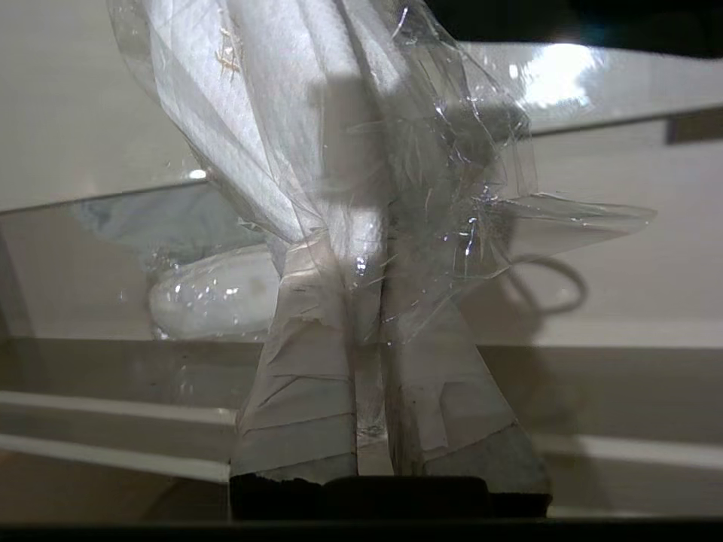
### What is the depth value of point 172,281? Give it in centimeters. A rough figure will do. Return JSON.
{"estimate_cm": 55}

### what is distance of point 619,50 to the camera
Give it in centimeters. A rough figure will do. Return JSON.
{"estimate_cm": 23}

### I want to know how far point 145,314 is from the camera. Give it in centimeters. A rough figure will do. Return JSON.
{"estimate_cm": 62}

